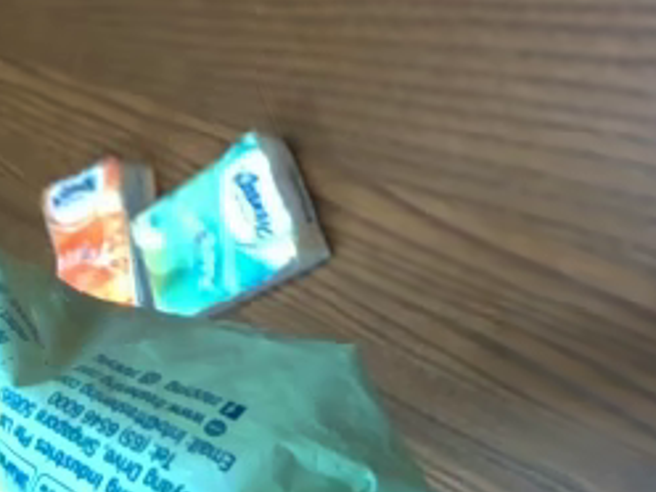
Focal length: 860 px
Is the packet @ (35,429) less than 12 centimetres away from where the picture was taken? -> Yes.
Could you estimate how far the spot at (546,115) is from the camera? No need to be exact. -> 30 centimetres.
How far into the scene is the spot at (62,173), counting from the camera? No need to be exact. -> 42 centimetres.
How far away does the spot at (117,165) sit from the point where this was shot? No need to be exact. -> 37 centimetres.
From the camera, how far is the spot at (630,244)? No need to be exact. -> 29 centimetres.
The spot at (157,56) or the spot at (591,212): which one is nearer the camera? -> The spot at (591,212).
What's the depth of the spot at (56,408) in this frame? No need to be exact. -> 8 centimetres.
